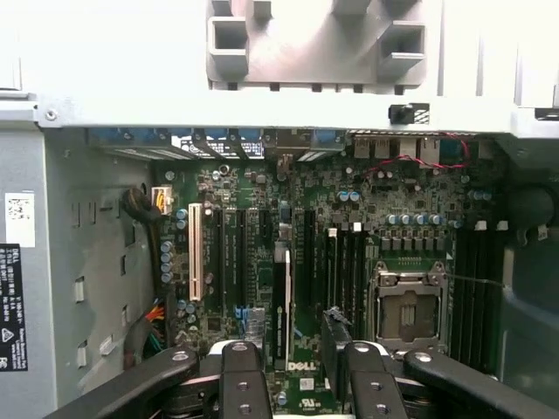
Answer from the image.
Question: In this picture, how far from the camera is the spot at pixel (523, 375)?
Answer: Roughly 30.1 cm

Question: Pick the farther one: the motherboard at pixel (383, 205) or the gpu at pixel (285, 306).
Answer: The motherboard

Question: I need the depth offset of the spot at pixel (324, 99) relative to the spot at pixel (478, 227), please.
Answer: Roughly -14.3 cm

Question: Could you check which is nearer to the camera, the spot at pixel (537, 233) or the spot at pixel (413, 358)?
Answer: The spot at pixel (413, 358)

